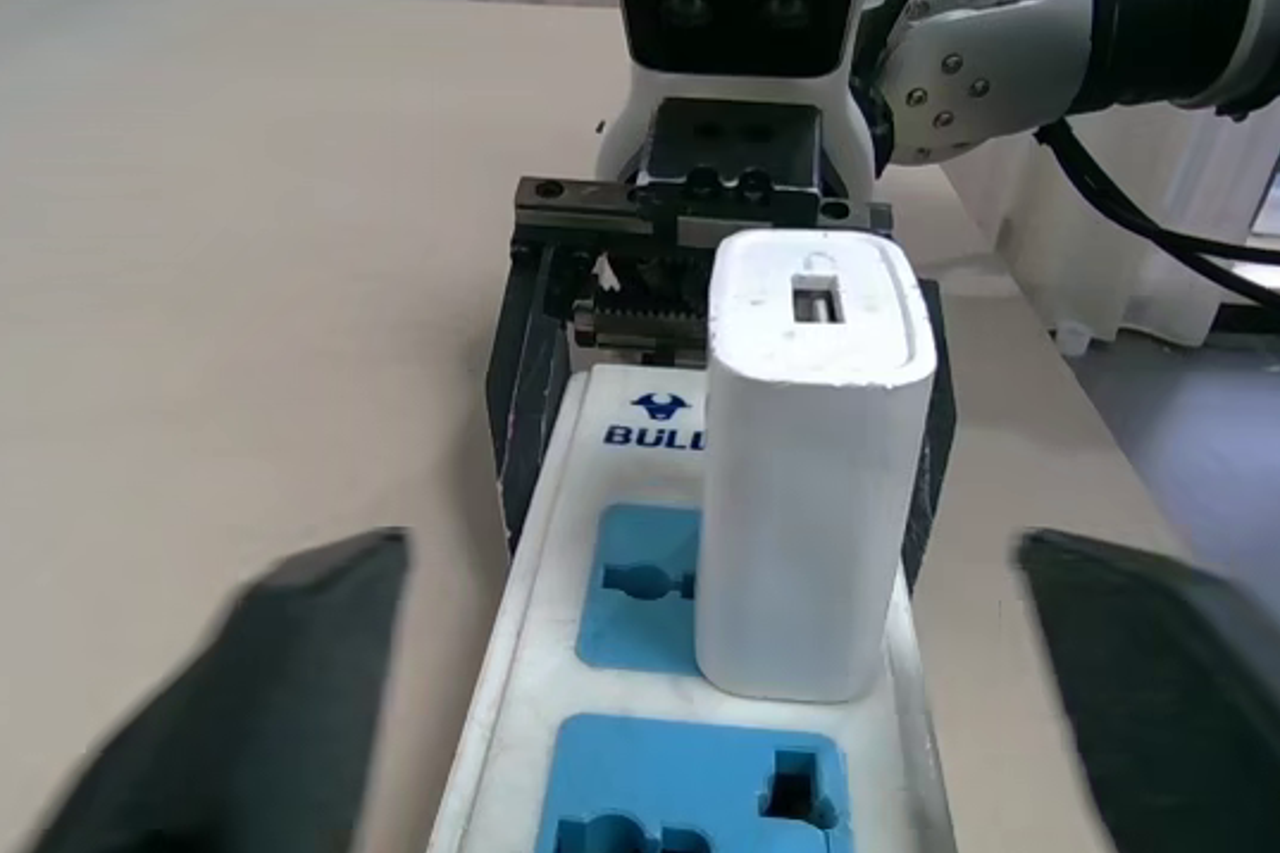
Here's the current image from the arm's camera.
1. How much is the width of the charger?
23 mm
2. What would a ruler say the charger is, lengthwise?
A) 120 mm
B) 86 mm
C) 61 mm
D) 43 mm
C)
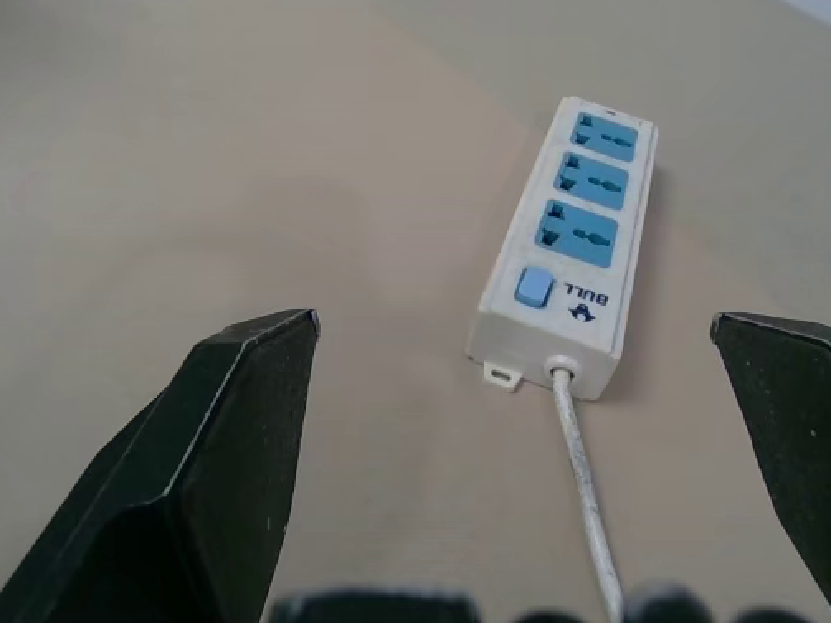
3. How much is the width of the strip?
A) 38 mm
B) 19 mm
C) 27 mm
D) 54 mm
D)
